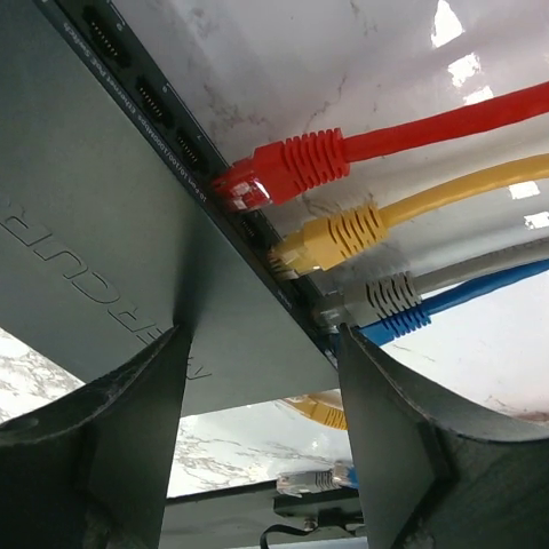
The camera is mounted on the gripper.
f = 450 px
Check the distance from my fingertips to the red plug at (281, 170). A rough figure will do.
6 centimeters
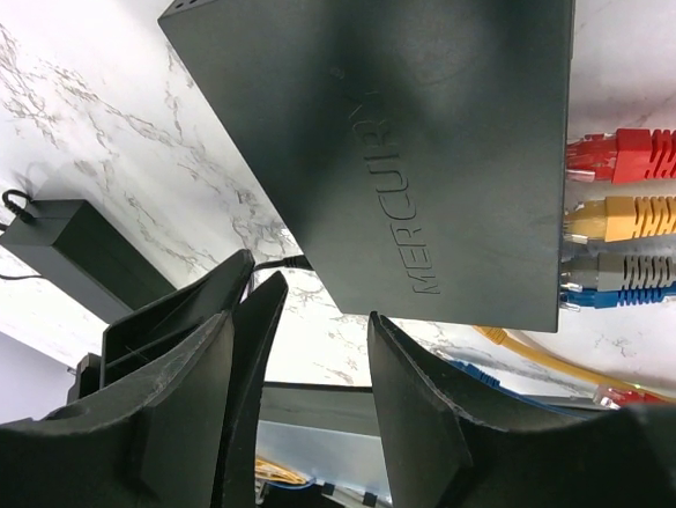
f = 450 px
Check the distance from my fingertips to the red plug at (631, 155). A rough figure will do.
11 centimeters
